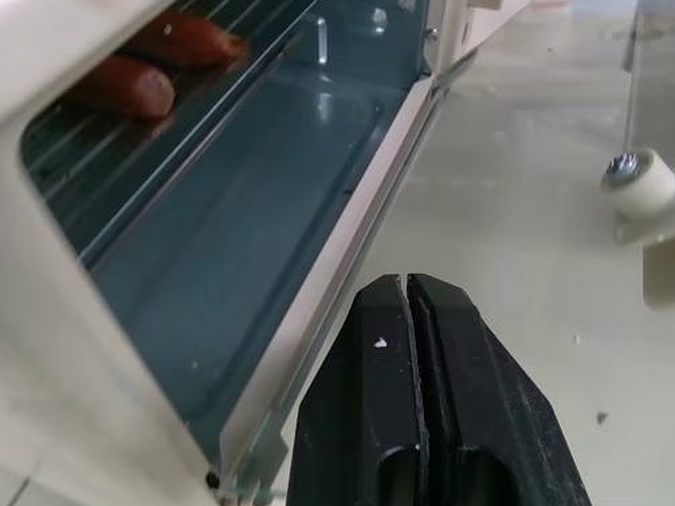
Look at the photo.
Q1. what's the gap in depth from point (x=48, y=301) to the ribbed tray seen at (x=181, y=138)
In mm, please.
A1. Roughly 101 mm.

Q2. which is deeper point (x=93, y=141) or point (x=219, y=20)
A2. That would be point (x=219, y=20).

Q3. Would you say point (x=14, y=231) lies more than 100 mm from where the camera is?
A3. No

Q4. How far would I have to move to get from the ribbed tray seen at (x=181, y=138) to point (x=423, y=452) in a straight line? In mm, please.
A4. Around 144 mm.

Q5. What's the depth of point (x=364, y=79) in this frame? In mm, please.
A5. 305 mm from the camera.

Q6. Let me know the depth of point (x=122, y=104). In mm, please.
A6. 172 mm.

Q7. Point (x=423, y=452) — depth? In mm, please.
A7. Roughly 60 mm.

Q8. Say how far point (x=93, y=141) is from point (x=14, y=231). In mm, please.
A8. approx 122 mm

